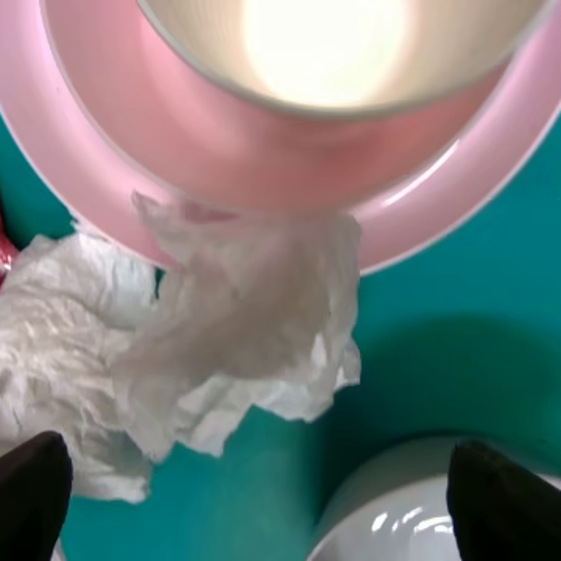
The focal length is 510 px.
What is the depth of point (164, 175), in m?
0.13
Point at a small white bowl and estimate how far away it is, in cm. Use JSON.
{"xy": [387, 519], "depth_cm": 17.4}
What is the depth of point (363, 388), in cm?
18.2
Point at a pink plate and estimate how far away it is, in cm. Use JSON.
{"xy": [251, 158], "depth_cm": 16.1}
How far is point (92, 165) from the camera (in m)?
0.17
